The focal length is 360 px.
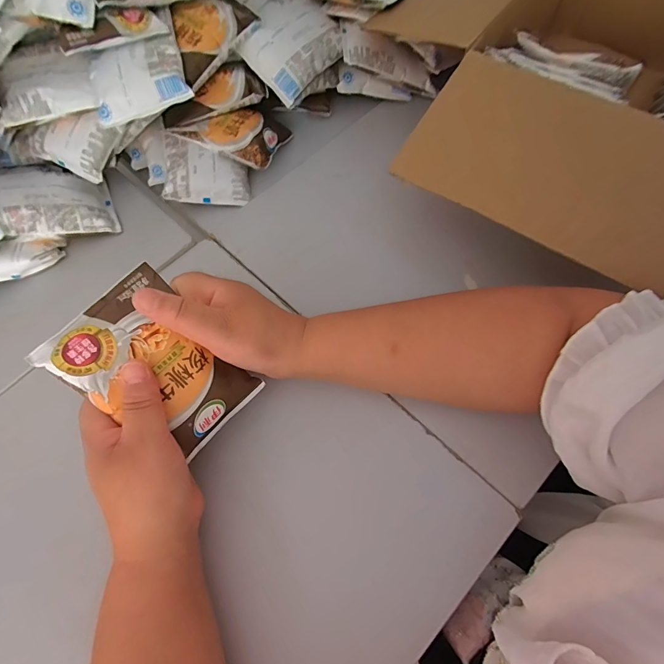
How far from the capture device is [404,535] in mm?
302

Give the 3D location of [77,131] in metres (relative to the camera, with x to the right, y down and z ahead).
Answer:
(-0.266, -0.208, 0.384)

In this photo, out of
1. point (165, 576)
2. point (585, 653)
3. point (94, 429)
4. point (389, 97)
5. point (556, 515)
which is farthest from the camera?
point (389, 97)

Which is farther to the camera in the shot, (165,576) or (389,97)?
(389,97)

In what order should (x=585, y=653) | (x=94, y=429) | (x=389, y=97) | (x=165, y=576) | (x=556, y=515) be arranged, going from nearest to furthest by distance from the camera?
(x=585, y=653), (x=165, y=576), (x=94, y=429), (x=556, y=515), (x=389, y=97)

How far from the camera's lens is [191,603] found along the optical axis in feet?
0.74

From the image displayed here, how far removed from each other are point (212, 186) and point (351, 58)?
214mm

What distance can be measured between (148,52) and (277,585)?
49.9cm

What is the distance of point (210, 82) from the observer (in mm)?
414

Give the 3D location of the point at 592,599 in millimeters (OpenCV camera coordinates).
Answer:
(132, 136, 180)

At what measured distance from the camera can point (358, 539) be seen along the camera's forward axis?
0.30 m

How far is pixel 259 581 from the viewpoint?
0.27 meters

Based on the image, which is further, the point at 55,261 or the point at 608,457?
the point at 55,261

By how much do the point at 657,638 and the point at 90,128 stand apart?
1.882 feet

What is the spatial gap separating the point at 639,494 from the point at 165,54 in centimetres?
52.2

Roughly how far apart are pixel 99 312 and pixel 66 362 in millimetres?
40

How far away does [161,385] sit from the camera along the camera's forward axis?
10.24 inches

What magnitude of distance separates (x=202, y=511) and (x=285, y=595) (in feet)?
0.31

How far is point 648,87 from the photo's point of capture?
458 millimetres

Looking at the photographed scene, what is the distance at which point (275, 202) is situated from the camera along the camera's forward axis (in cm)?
42.4

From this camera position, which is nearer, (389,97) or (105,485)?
(105,485)

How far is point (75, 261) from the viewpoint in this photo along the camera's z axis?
1.292ft

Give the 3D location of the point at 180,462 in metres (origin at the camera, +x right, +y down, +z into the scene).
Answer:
(-0.105, 0.091, 0.246)
